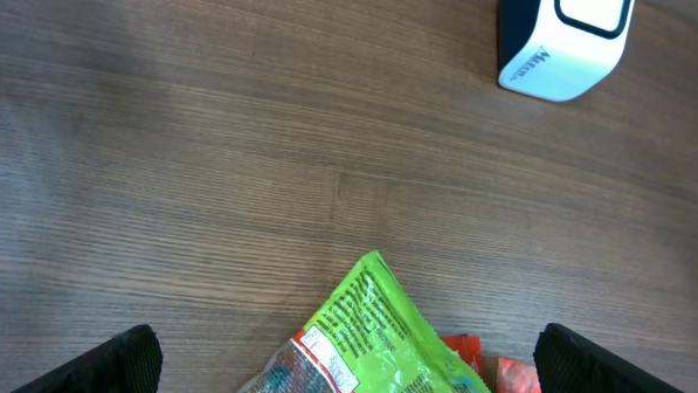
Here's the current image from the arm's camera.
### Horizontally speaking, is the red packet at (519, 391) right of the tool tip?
yes

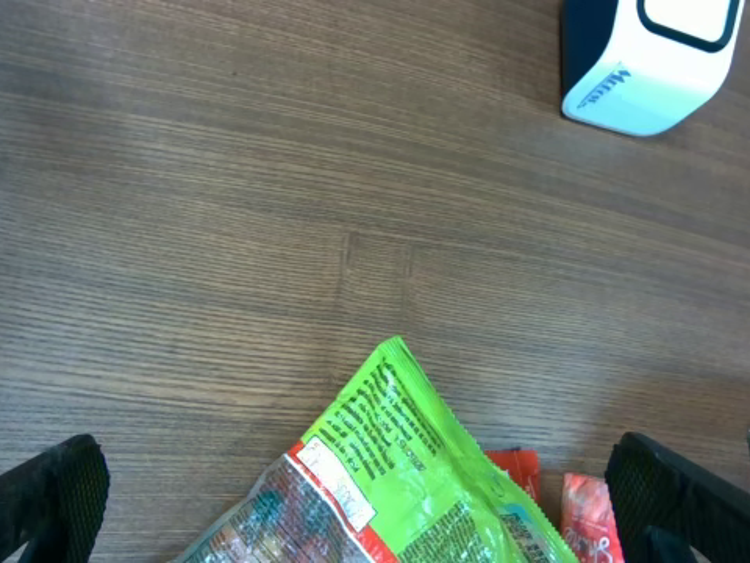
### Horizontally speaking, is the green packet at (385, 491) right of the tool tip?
yes

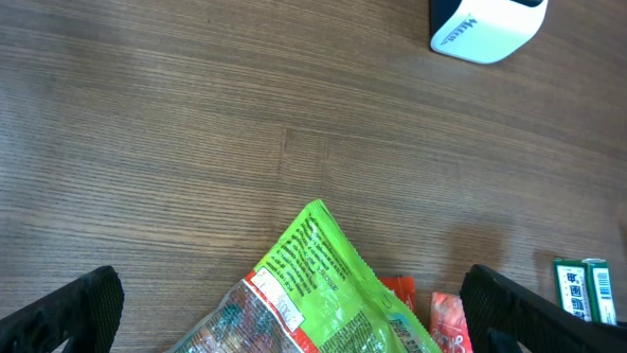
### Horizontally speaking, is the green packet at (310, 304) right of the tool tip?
yes

